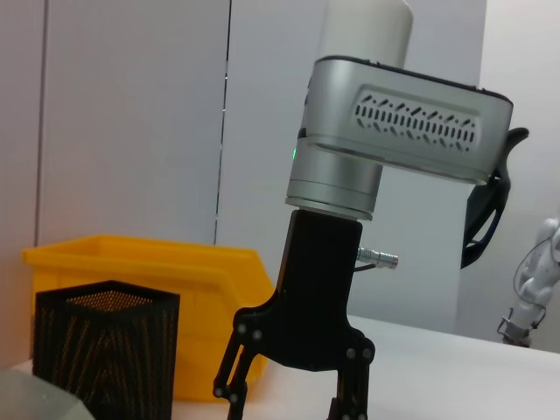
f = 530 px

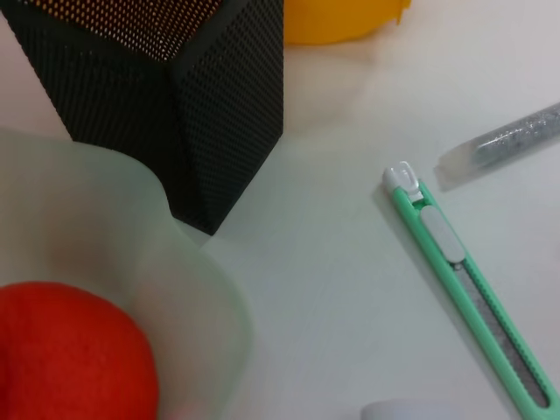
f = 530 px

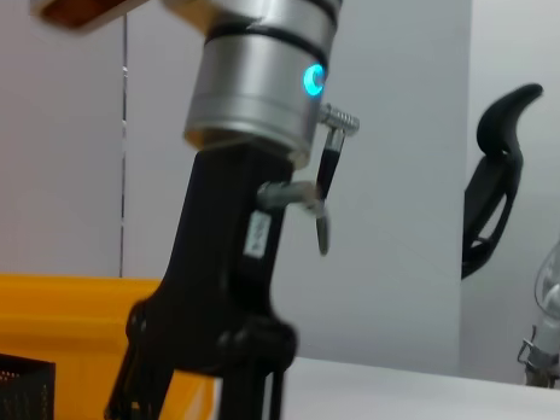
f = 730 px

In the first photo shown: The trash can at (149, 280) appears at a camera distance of 45.9 cm.
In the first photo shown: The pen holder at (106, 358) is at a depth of 34.5 cm.
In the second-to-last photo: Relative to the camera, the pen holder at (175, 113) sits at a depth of 17.8 cm.
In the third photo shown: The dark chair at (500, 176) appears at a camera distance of 204.0 cm.
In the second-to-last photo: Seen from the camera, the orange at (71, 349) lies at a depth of 17.6 cm.
